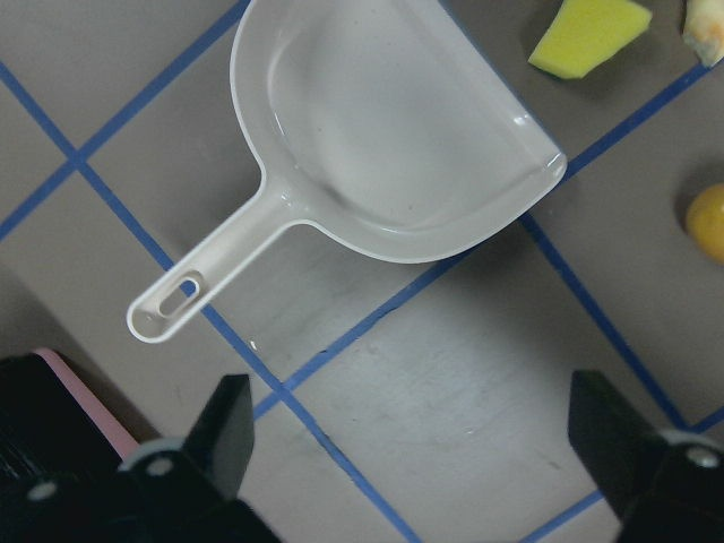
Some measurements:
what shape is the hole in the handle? an elongated oval
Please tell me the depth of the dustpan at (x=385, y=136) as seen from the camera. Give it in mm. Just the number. 408
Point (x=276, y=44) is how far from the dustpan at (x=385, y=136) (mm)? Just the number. 104
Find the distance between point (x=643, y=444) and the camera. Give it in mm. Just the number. 107
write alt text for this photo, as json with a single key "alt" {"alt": "A white dustpan on a grey floor with blue lines, with a few yellowish objects to the right and black gripper fingers at the bottom"}
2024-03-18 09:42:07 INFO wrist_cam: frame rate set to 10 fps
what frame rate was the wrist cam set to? 10 fps
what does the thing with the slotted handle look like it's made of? smooth, hard plastic
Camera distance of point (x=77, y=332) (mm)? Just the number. 444
